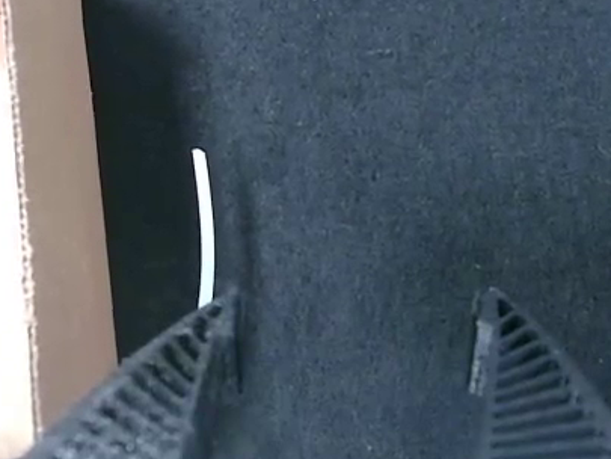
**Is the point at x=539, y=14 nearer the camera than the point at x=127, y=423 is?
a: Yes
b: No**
b

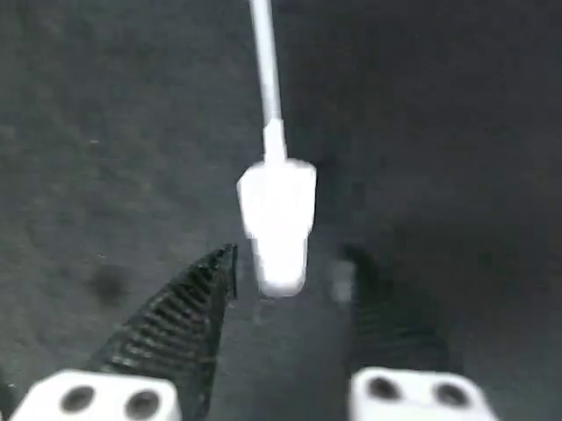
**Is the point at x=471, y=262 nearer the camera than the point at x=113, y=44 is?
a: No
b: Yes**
a

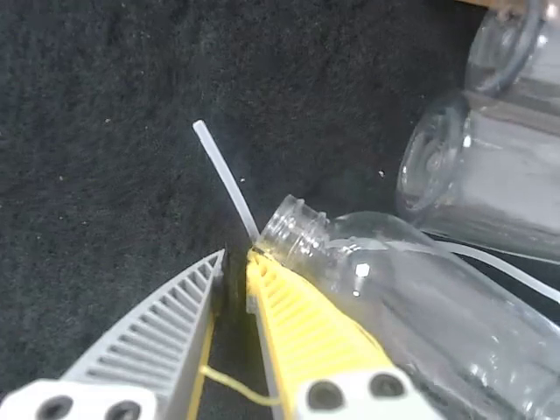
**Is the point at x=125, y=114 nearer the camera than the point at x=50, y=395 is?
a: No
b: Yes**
a

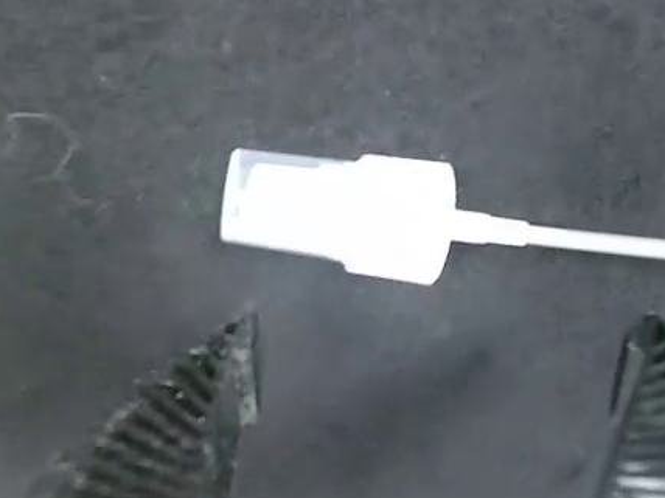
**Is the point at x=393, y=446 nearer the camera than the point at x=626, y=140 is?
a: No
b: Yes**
a

